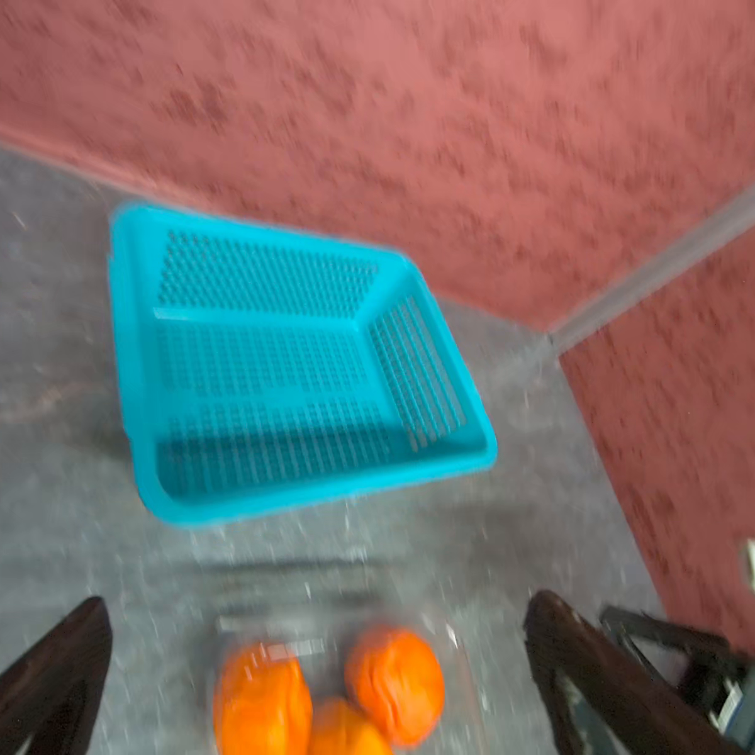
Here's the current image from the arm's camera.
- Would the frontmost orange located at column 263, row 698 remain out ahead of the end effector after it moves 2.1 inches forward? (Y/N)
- Y
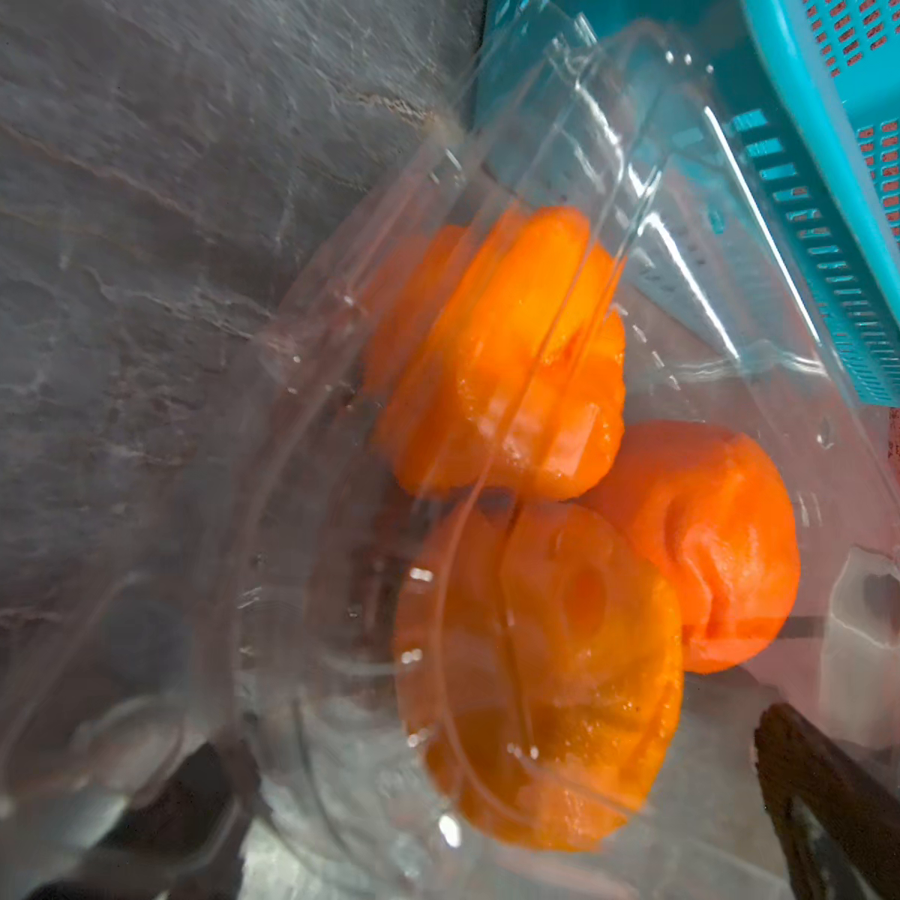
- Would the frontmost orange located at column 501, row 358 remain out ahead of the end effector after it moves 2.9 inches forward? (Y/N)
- N
